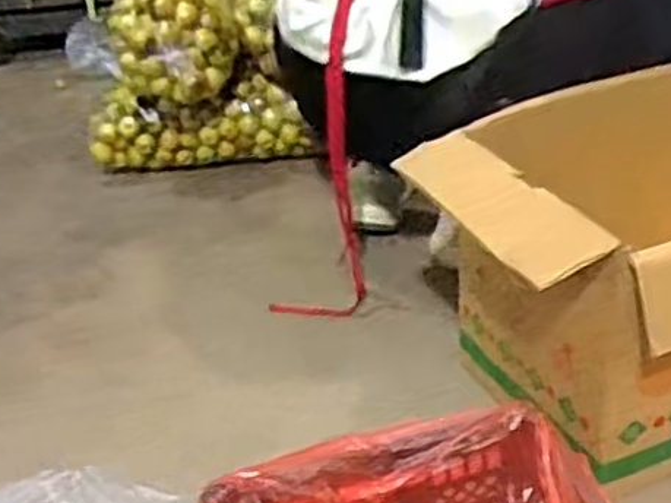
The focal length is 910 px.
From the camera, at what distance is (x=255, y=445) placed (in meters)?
1.079

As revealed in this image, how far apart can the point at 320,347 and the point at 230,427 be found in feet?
0.656

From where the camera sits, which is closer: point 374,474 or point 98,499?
point 374,474

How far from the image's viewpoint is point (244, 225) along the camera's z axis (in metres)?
1.543

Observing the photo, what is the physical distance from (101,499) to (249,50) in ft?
3.282

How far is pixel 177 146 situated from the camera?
175.9cm

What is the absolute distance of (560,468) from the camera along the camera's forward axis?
70.3cm

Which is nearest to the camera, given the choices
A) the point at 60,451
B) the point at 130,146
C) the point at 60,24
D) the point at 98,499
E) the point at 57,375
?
the point at 98,499

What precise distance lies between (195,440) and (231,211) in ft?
2.006

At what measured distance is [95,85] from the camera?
93.45 inches

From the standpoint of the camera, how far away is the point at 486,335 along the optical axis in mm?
1072

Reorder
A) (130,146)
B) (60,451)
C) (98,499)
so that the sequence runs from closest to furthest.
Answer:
(98,499), (60,451), (130,146)

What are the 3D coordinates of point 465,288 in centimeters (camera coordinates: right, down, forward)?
(15.8, 4.5, 109.6)

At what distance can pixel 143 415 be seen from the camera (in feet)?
3.651

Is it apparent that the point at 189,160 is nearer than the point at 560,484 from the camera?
No

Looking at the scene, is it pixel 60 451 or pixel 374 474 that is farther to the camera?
pixel 60 451

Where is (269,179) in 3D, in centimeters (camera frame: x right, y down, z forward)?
(-11.5, -12.6, 169.7)

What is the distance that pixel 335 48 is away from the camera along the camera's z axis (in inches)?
46.63

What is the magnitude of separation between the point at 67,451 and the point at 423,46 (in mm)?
628

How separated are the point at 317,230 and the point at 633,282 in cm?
76.9

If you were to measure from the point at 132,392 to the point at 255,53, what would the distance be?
2.412 ft

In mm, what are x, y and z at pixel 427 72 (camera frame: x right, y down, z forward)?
(113, -212, 1121)

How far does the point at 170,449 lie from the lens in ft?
3.461
